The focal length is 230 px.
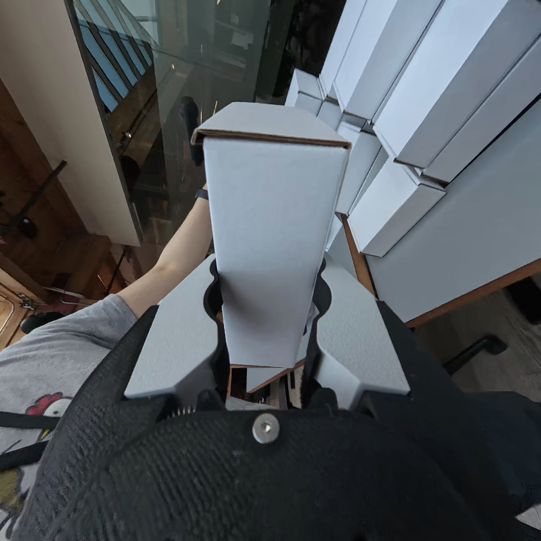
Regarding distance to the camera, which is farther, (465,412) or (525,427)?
(525,427)

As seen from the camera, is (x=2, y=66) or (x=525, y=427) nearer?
(x=525, y=427)

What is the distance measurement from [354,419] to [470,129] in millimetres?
388

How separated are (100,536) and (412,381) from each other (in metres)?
0.073

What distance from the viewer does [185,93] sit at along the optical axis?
2.233m

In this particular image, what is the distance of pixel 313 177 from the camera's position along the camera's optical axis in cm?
8.5

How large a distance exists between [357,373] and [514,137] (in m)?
0.388

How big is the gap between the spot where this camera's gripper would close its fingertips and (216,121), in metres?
0.082

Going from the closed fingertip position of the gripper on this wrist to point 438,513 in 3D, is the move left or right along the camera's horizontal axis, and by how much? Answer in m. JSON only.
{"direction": "right", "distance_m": 0.031}

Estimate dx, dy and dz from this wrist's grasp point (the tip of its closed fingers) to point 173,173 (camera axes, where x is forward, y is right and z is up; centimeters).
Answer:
(277.5, -125.4, 123.9)

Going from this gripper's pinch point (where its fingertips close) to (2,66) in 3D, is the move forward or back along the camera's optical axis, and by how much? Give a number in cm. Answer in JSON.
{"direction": "forward", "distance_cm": 184.4}

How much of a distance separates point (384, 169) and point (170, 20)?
98.86 inches

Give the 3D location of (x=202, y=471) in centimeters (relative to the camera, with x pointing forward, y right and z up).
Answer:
(4.4, -1.3, -3.9)

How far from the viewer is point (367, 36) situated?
323 millimetres

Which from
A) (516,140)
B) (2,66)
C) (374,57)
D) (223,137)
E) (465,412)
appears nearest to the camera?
(465,412)

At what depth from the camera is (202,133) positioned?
80 millimetres

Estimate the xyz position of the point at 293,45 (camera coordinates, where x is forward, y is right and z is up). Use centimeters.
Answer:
(319.7, 31.9, 317.3)

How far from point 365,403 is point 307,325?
62.2 cm

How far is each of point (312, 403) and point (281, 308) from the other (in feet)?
0.240

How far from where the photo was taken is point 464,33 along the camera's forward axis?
0.235 meters

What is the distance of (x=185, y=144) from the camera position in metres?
2.632

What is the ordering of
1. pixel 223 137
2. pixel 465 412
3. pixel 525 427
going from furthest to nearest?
pixel 525 427
pixel 223 137
pixel 465 412

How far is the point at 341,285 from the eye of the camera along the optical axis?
0.330 feet

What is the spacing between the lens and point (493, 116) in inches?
10.69

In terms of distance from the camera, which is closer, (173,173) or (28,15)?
(28,15)

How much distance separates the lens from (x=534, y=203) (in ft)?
0.811

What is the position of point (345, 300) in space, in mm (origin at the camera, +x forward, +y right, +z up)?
(93, 31, -12)
